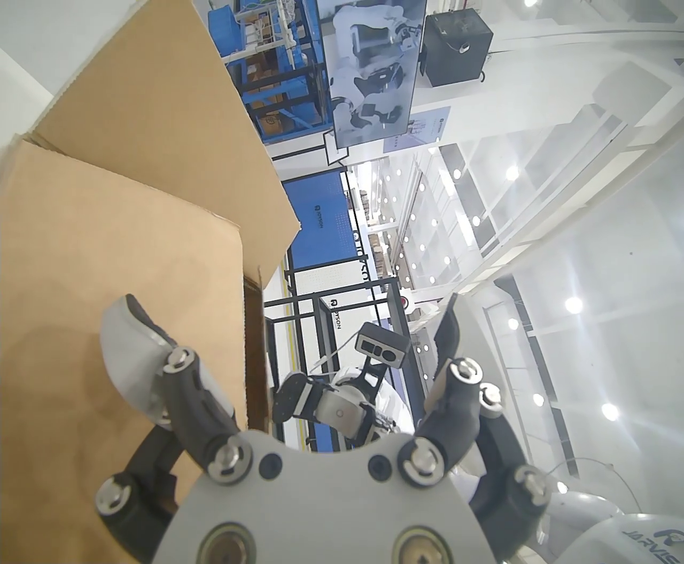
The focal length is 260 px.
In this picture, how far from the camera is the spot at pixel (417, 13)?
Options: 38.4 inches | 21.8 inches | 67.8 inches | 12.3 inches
67.8 inches
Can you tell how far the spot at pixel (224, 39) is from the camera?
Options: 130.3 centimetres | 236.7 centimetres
236.7 centimetres
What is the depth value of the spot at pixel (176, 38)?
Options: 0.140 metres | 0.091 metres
0.140 metres
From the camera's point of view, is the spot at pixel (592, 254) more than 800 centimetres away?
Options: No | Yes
No
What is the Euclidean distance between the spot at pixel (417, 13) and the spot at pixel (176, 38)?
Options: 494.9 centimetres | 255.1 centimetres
255.1 centimetres
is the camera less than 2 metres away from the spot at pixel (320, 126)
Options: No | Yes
No
